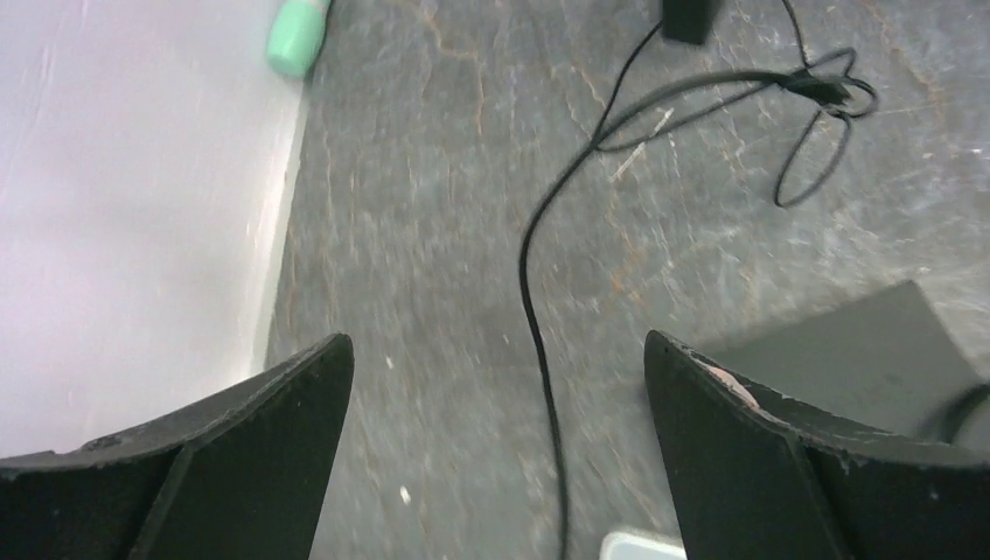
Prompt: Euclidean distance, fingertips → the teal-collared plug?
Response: Roughly 17.4 inches

